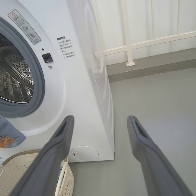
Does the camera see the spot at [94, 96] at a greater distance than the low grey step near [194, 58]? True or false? False
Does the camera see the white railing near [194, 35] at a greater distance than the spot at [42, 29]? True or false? True
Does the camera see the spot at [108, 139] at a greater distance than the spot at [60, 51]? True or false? True
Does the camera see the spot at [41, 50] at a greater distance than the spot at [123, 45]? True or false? False
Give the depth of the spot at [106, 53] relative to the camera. 104.5 cm
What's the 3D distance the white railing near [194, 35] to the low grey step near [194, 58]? 17.0 cm
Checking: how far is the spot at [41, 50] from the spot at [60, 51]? 5.6 cm
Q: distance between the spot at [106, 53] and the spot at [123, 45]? 16.1 cm
